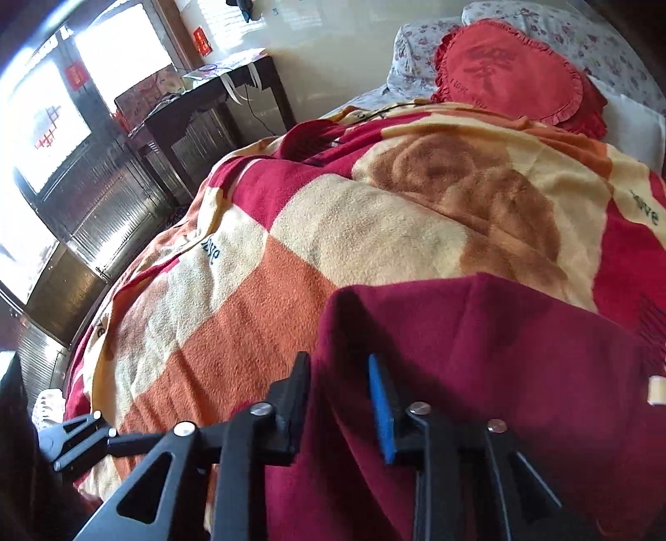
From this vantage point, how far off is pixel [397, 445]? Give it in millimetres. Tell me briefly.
66 mm.
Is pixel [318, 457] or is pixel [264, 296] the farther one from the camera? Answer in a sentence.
I think pixel [264, 296].
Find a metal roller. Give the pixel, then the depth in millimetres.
This photo doesn't show any metal roller.
